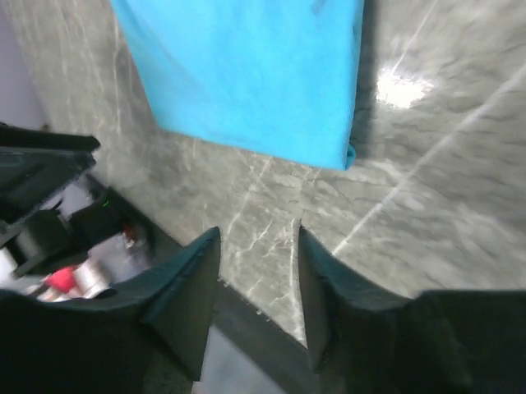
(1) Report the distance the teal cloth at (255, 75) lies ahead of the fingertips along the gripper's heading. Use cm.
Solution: Estimated 9.7 centimetres.
